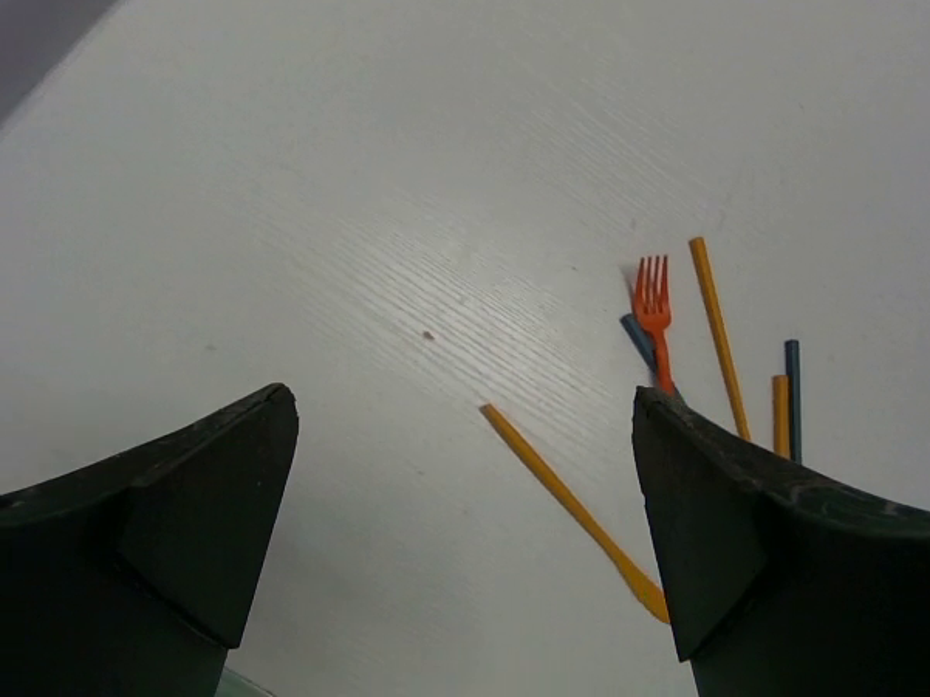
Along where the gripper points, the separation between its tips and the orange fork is 17.8 cm.
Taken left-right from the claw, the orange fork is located 11.2 cm right.
